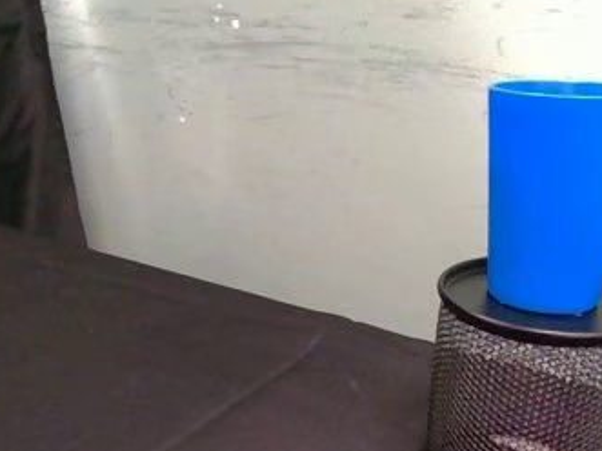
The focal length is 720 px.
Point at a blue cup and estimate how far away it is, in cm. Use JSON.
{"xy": [568, 140], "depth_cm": 24.5}
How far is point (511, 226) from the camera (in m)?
0.273
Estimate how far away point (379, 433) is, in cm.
37.4
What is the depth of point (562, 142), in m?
0.246
